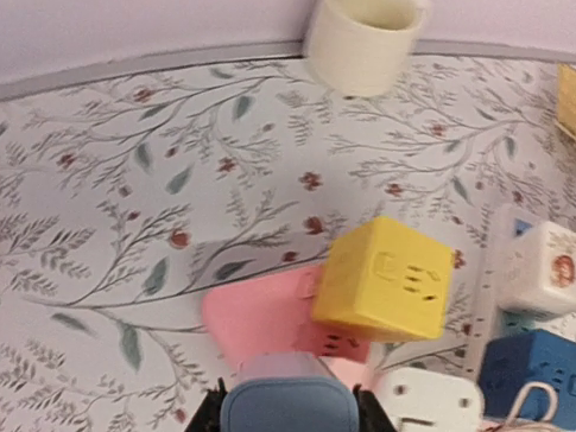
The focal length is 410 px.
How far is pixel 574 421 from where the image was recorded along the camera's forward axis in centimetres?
19.3

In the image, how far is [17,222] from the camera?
0.945 ft

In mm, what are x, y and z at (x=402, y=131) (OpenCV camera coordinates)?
(109, -81, 370)

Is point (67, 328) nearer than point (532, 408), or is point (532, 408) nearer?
point (532, 408)

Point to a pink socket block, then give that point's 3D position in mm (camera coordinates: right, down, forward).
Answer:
(259,322), at (-18, 65, 243)

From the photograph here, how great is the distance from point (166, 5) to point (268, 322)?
29.6 cm

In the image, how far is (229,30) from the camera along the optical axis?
38.2 cm

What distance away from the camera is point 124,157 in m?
0.323

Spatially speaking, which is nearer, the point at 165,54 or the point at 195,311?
the point at 195,311

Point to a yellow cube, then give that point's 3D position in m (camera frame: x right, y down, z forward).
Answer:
(385, 278), at (0.052, 0.034, 0.212)

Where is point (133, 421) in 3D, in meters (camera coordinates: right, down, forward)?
(-0.108, 0.146, 0.246)

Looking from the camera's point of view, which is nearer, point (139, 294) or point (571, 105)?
point (139, 294)

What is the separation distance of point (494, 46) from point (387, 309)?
17.21 inches

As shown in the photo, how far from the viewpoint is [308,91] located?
0.374 m

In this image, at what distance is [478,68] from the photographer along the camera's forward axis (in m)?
0.427

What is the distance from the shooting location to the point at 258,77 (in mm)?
373

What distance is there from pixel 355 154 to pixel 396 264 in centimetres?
15.8

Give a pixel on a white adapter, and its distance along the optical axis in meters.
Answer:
(426, 415), 0.173 meters

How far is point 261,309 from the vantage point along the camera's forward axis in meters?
0.247

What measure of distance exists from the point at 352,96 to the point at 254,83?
0.312 feet
